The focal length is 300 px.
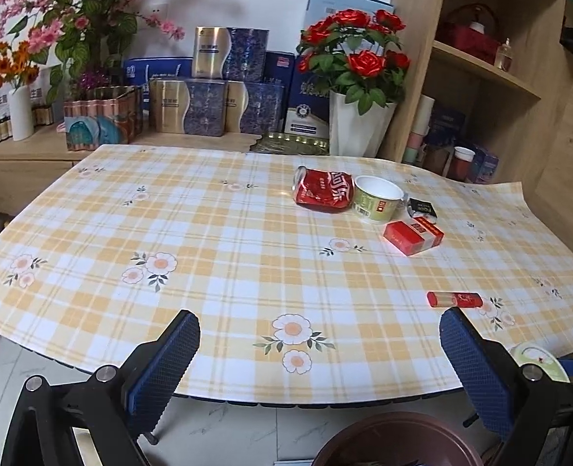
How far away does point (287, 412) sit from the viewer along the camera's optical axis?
652 millimetres

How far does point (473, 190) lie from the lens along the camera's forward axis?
0.718 m

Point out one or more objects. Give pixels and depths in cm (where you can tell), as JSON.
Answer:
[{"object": "crumpled red wrapper", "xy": [322, 191], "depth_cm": 49.4}, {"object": "black packet", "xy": [422, 208], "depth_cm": 52.4}, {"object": "tub", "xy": [538, 359]}, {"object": "bin", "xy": [397, 429], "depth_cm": 36.0}, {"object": "red bar wrapper", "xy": [454, 299], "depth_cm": 33.5}, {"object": "red box", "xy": [412, 237], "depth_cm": 41.6}]

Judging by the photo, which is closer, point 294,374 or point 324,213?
point 294,374

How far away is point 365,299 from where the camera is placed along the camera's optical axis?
13.12 inches

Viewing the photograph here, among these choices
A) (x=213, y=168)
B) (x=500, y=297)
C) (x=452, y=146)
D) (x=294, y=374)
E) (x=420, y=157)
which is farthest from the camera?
(x=452, y=146)

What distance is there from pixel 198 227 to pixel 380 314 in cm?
26.6

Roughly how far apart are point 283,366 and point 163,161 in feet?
1.636

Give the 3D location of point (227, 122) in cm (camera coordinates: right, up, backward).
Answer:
(-19.0, 34.0, -87.1)

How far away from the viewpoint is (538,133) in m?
0.626

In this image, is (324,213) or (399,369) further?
(324,213)

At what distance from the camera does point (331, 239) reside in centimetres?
42.7

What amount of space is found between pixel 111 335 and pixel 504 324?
46.4 centimetres

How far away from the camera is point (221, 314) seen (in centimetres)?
29.1

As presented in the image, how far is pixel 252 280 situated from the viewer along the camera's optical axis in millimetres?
339

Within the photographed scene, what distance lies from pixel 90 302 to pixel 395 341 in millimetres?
328

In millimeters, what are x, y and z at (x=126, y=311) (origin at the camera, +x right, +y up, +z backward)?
(-167, -80, -271)

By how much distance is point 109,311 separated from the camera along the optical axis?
265 mm
